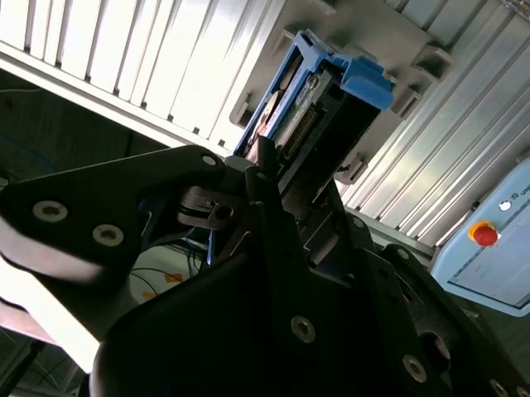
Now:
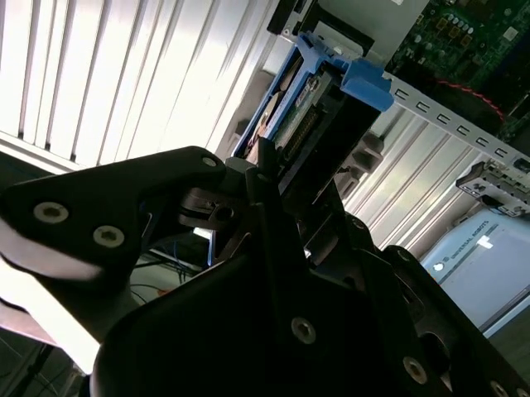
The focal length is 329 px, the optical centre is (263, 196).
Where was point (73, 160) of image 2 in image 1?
[87, 81]
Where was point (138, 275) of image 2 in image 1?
[144, 258]
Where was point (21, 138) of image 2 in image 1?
[27, 52]
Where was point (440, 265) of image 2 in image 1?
[506, 206]
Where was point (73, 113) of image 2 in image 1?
[89, 18]
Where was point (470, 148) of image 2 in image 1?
out of view
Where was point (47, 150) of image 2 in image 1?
[58, 67]
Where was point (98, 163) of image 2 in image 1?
[117, 84]
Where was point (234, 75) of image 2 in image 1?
out of view
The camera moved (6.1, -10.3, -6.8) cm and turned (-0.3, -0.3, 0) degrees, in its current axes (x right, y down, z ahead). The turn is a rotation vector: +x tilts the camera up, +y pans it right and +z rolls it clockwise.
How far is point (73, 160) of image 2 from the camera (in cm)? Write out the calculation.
Same point in image 1: (87, 81)
Lens distortion: small
Corrected for the turn = (87, 81) rotated by (0.3, 0.3, 0) degrees = (89, 79)
Shift in y = 79 - 160 = -81 px
Pixels from centre = 79 - 196 = -117 px
Depth = (focal length × move down - pixels from centre × move ahead) / shift = (329 × (-10.3) - (-117) × (-6.8)) / (-81) = (-3388.7 - 795.6) / (-81) = -4184.3 / (-81) = 51.7 cm
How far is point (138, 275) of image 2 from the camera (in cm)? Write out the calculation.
Same point in image 1: (144, 258)
Lens distortion: small
Corrected for the turn = (144, 258) rotated by (0.3, 0.3, 0) degrees = (146, 256)
Shift in y = 256 - 275 = -19 px
Pixels from centre = 256 - 196 = 60 px
Depth = (focal length × move down - pixels from centre × move ahead) / shift = (329 × (-10.3) - 60 × (-6.8)) / (-19) = (-3388.7 - (-408)) / (-19) = -2980.7 / (-19) = 156.9 cm
